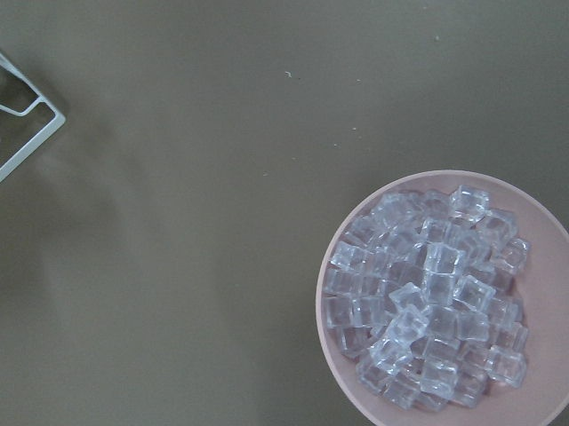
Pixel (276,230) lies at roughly 0.418 m from the camera.
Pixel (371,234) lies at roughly 0.340 m from the camera.
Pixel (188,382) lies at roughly 0.395 m from the camera.
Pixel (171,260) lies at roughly 0.411 m from the camera.
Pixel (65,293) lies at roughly 0.403 m from the camera.
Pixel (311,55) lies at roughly 0.446 m from the camera.
